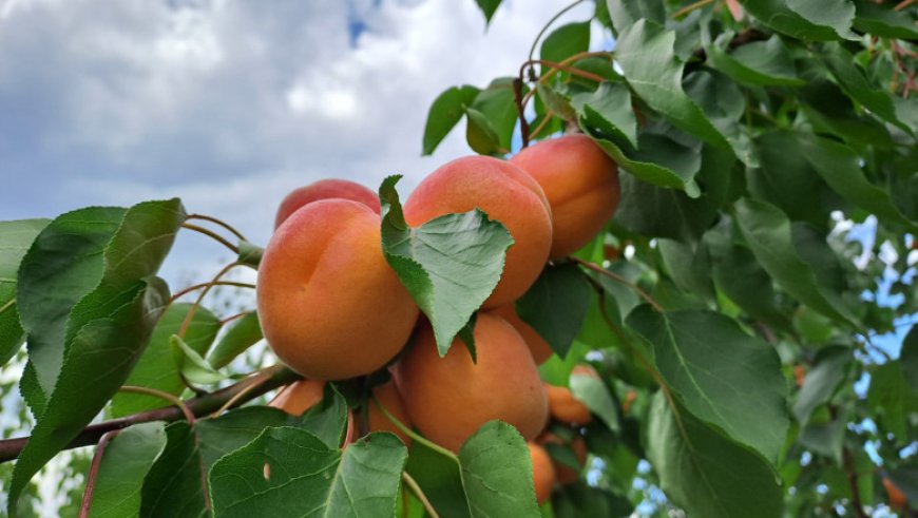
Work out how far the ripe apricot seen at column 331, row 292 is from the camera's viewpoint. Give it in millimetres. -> I'd say 350 mm.
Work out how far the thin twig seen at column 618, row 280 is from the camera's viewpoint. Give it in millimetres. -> I'd say 471 mm.
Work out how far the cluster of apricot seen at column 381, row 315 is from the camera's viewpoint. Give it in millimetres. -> I'd say 351 mm.
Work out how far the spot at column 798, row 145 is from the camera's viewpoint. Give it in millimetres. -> I'd say 517 mm.
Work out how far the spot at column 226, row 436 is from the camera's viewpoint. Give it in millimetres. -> I'd say 366 mm.
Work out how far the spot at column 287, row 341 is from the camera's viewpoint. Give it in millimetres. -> I'd say 357 mm.
